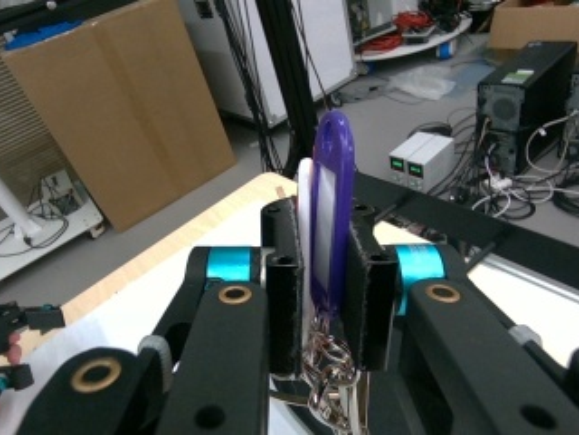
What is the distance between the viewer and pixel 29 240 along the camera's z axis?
1.915m

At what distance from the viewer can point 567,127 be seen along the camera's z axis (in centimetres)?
144.3

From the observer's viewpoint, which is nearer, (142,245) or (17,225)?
(142,245)

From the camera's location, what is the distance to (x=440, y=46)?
2.608 meters

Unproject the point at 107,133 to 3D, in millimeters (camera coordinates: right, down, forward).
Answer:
(-816, -377, 1724)

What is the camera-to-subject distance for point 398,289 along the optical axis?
0.081 m

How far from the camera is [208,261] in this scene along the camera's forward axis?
87 mm

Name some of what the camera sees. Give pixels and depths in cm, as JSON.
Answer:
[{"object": "purple key tag", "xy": [333, 218], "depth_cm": 8.9}]

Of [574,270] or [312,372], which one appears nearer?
[312,372]

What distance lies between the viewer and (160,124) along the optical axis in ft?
6.058

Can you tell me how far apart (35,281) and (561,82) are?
2.326 m

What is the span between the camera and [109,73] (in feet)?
5.350

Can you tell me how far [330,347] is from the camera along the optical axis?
0.094m

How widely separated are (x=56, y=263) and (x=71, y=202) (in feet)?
1.196

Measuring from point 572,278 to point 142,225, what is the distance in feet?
6.340

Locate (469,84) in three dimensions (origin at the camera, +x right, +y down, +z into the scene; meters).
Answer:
(1.003, -0.743, 2.229)

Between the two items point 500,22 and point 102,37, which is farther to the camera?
point 500,22

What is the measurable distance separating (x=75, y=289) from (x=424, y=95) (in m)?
2.061
